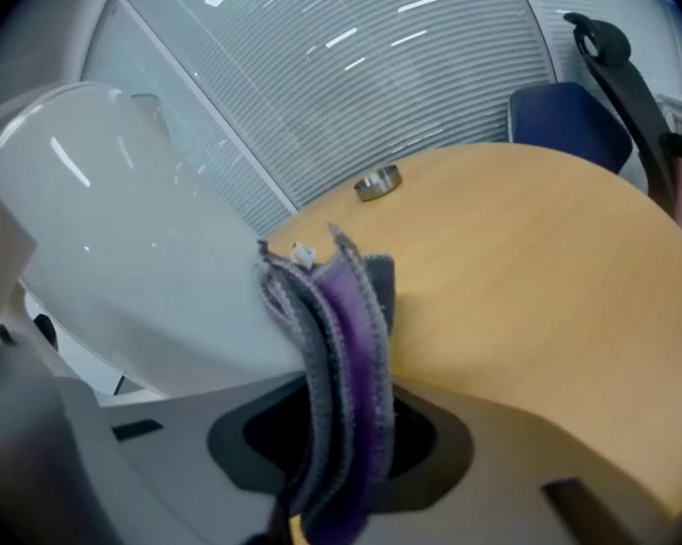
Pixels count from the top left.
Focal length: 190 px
[request] The point at [322, 99] closer than the point at [285, 226]?
a) No b) Yes
[reply] b
[request] camera to the point at [350, 417] distance pls
a) 1.0 inches b) 2.9 inches c) 1.7 inches d) 4.9 inches
[reply] b
[request] I need to know which of the point at [438, 328] and the point at [507, 192] is farther from the camera.
a) the point at [507, 192] b) the point at [438, 328]
[reply] a
[request] Given 50 inches, is the point at [256, 154] nearer the camera than that?
a) No b) Yes
[reply] b
[request] How far away from the viewer does the point at [410, 171] sit?
a) 8.2 inches b) 15.2 inches
[reply] b
